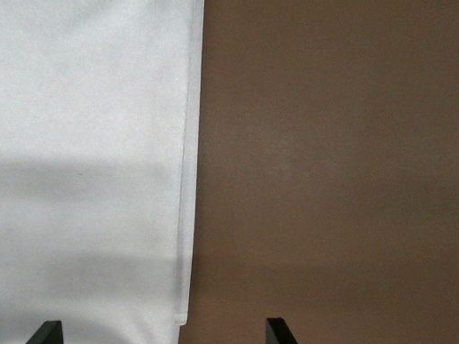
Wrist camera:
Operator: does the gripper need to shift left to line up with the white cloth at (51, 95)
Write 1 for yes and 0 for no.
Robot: 1
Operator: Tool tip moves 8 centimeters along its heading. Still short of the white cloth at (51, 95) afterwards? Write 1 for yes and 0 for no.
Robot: 1
